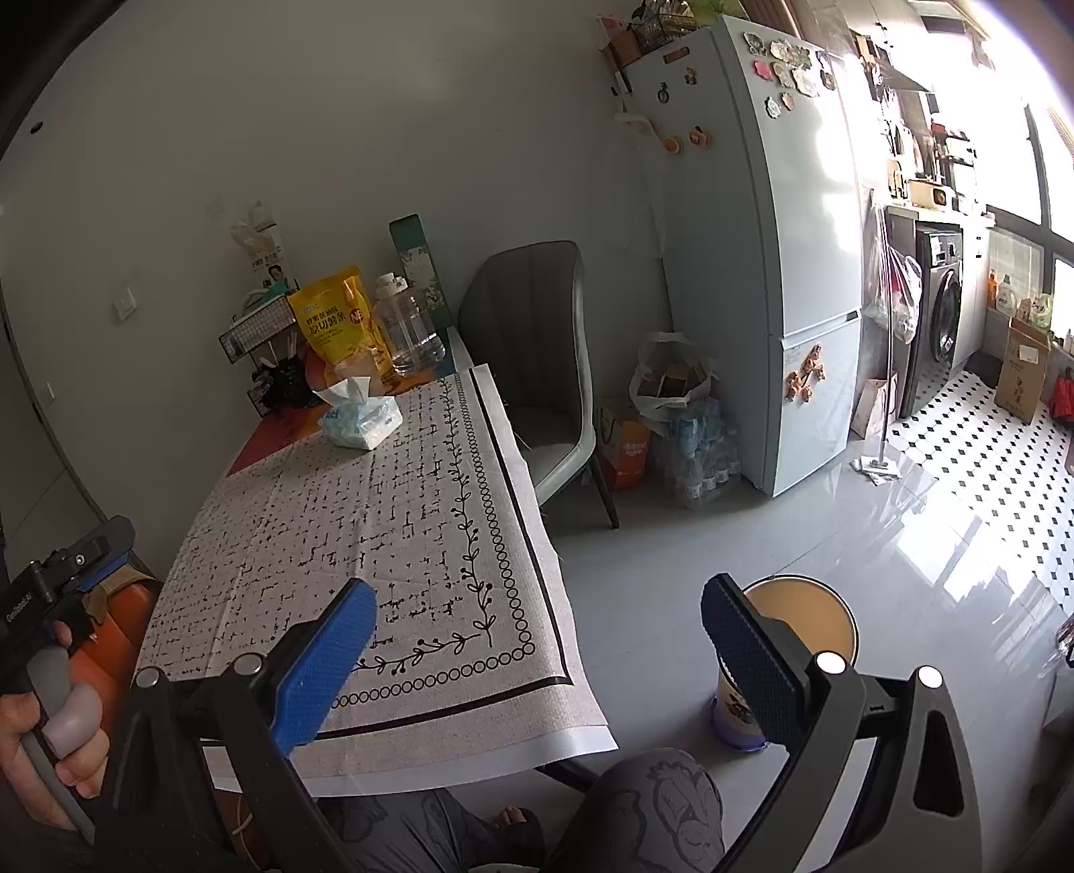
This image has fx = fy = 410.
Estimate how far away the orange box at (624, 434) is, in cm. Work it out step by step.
True span ≈ 30.8 cm
Opposite edges: (624, 401), (624, 487)
Span in the image = 487 − 401 = 86 px
Depth = focal length × true span / span in the image = 410 × 30.8 / 86 = 146.8 cm
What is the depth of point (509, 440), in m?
0.573
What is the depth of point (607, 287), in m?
1.275
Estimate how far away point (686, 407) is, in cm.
117.3
